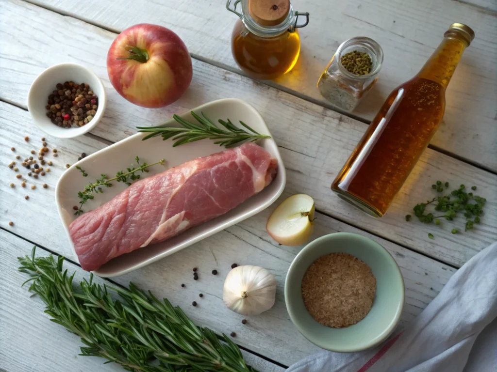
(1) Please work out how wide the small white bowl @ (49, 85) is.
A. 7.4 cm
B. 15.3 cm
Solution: A.
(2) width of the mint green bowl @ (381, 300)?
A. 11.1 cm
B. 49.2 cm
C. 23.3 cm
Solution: A.
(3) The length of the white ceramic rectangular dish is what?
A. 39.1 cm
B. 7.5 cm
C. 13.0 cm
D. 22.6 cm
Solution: D.
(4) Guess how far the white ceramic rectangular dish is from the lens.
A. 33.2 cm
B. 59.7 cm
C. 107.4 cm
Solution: B.
